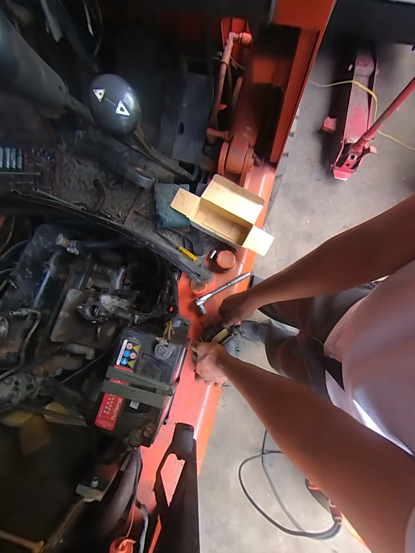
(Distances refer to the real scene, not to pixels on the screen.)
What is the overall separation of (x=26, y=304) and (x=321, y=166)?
1.759m

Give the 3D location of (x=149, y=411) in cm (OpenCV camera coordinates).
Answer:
(-10.6, 24.4, 38.2)

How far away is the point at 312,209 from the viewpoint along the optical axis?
142.9 cm

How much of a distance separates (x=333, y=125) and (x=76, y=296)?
1.850 metres

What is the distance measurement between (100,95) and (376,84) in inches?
84.68

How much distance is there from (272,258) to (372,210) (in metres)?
0.781

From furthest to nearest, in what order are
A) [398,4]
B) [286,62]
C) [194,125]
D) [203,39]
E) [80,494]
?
[398,4] → [194,125] → [203,39] → [80,494] → [286,62]

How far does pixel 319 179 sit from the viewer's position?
147.0 centimetres

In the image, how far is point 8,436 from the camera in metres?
0.612

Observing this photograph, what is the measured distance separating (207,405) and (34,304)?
1.718 ft

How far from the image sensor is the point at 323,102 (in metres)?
1.447

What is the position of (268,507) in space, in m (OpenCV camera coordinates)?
(0.322, 1.211, 1.105)

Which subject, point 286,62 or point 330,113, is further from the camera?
point 330,113

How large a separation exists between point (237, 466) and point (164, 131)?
5.082 feet

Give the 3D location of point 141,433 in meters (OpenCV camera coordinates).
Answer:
(-0.112, 0.266, 0.356)

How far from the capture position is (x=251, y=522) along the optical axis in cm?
110.8

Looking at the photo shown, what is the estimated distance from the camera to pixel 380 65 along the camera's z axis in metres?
1.381

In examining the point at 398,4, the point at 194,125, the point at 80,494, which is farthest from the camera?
the point at 398,4

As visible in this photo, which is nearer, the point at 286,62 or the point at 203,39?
the point at 286,62

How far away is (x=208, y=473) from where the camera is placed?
1.109 m

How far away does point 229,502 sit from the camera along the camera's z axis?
3.638 feet

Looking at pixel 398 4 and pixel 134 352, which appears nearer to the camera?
pixel 134 352

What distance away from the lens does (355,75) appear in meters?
1.430
